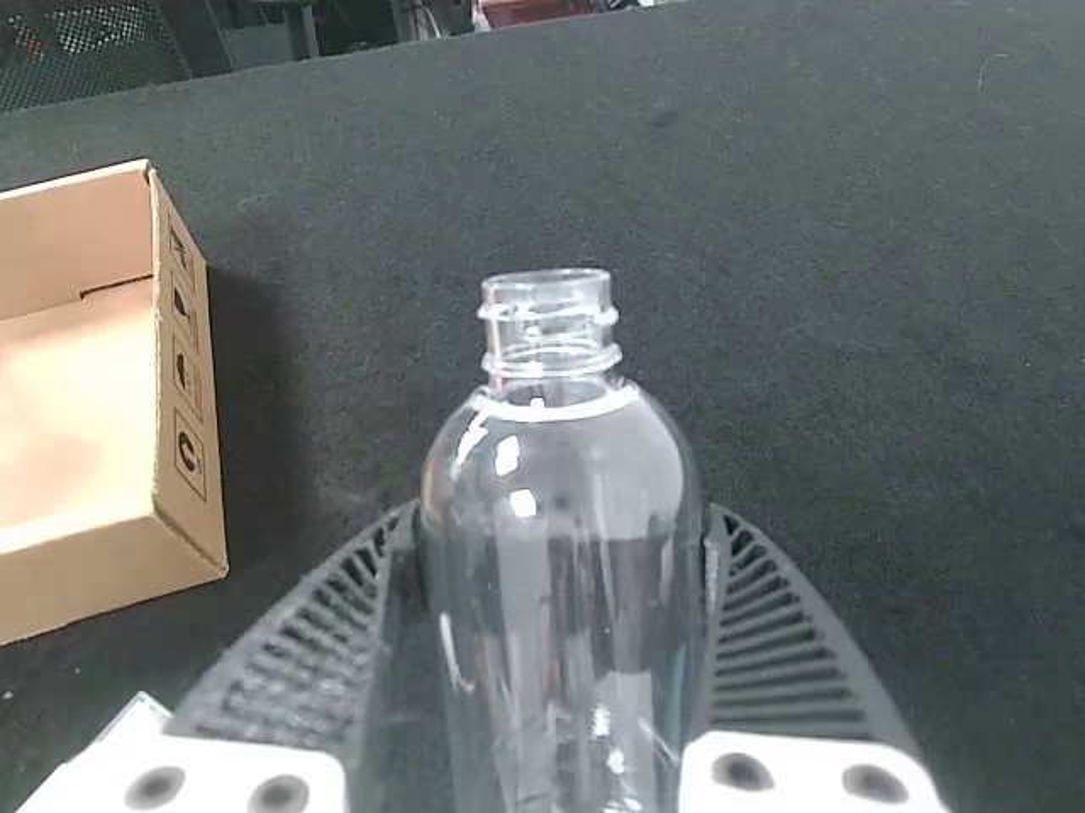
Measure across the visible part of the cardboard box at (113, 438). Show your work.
True size ~ 15.3 cm
Opposite edges: (113, 166), (113, 608)
Size in pixels = 608 - 166 = 442 px
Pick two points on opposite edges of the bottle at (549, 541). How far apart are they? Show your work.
True size ~ 4.0 cm
Opposite edges: (424, 541), (699, 541)
Size in pixels = 699 - 424 = 275 px
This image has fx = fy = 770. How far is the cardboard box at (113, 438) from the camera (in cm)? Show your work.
Distance = focal length * true size / size in pixels = 770 * 15.3 / 442 = 26.7 cm
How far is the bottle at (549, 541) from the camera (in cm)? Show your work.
Distance = focal length * true size / size in pixels = 770 * 4.0 / 275 = 11.2 cm
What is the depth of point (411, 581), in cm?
11.5
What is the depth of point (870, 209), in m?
0.30
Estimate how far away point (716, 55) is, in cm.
35.9
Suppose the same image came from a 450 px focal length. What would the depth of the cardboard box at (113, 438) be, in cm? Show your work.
Distance = focal length * true size / size in pixels = 450 * 15.3 / 442 = 15.6 cm
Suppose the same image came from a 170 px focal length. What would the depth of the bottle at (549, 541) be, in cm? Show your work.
Distance = focal length * true size / size in pixels = 170 * 4.0 / 275 = 2.5 cm
